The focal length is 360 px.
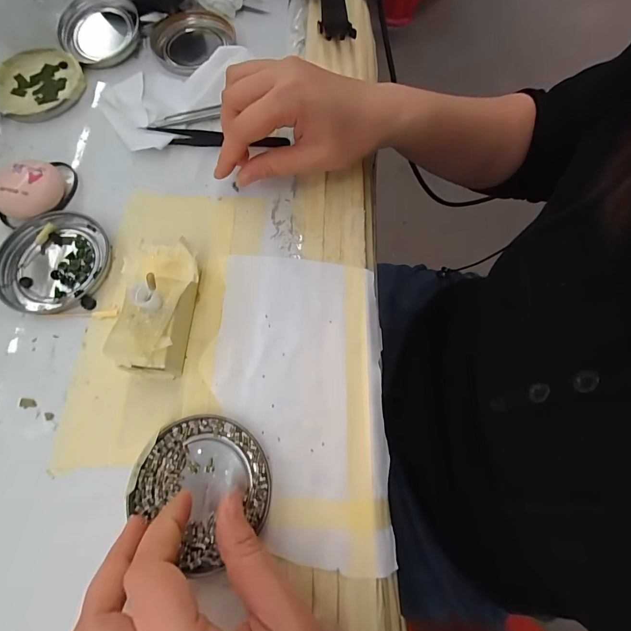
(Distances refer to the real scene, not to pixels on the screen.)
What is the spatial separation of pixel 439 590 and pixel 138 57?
0.575 metres

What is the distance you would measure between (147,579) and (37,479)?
12.2 centimetres

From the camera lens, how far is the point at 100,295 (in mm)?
248

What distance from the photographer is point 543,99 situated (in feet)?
1.057

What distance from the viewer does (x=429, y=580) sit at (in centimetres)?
35.8

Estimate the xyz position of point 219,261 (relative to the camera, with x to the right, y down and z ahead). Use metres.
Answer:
(-0.072, -0.041, 0.259)

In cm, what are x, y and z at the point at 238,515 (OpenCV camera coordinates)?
(-3.9, 9.9, 18.6)

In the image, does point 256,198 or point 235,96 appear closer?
point 235,96

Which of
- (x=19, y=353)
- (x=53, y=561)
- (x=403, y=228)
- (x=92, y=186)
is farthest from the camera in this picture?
(x=403, y=228)

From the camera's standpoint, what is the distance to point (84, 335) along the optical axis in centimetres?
24.0

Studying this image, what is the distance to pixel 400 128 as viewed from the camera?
0.245m

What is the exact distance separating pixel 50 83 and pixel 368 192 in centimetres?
30.9

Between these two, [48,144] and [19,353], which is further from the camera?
[48,144]

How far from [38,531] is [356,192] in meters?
0.303

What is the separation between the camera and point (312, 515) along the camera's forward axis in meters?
0.216

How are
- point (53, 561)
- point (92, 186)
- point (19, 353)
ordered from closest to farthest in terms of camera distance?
point (53, 561), point (19, 353), point (92, 186)

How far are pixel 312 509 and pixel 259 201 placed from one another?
0.215 metres

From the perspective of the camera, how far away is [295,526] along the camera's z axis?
0.214m

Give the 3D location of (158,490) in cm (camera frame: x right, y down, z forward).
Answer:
(-9.2, 10.1, 21.3)

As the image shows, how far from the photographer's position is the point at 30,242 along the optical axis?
258 millimetres

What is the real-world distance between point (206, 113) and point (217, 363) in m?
0.216

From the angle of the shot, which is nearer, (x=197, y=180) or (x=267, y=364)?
(x=267, y=364)

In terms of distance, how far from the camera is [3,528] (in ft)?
0.688
